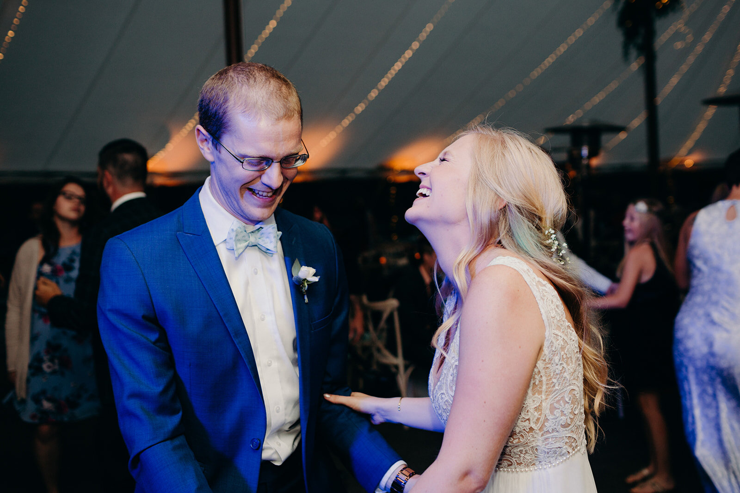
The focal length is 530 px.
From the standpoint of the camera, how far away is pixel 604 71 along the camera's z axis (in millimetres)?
9828

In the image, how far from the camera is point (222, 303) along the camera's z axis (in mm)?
1188

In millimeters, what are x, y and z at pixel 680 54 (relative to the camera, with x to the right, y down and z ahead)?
(5874, -3645, 10133)

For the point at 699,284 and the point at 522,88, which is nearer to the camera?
the point at 699,284

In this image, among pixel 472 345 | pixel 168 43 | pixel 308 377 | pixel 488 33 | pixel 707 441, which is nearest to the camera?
pixel 472 345

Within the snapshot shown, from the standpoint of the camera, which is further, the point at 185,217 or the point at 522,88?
the point at 522,88

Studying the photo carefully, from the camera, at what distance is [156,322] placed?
3.80ft

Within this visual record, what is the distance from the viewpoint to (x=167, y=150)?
8125 millimetres

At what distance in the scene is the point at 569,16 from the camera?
8422 mm

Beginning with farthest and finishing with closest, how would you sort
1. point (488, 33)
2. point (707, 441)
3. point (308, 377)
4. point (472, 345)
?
point (488, 33), point (707, 441), point (308, 377), point (472, 345)

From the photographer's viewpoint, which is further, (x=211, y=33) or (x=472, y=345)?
(x=211, y=33)

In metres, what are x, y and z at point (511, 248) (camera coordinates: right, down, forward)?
(0.34, 0.00, 1.30)

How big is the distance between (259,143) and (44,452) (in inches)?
103

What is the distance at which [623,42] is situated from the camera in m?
8.09

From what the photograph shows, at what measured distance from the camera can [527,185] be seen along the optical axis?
127 centimetres

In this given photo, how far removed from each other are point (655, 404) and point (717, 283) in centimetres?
89

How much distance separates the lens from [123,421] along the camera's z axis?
43.8 inches

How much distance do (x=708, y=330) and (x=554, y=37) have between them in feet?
23.5

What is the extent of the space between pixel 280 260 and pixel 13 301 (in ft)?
8.36

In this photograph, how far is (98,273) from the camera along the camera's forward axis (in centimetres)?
230

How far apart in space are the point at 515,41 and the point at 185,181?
5.79 metres

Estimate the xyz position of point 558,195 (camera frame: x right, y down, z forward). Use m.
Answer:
(0.46, -0.12, 1.30)

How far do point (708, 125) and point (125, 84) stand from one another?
1219cm
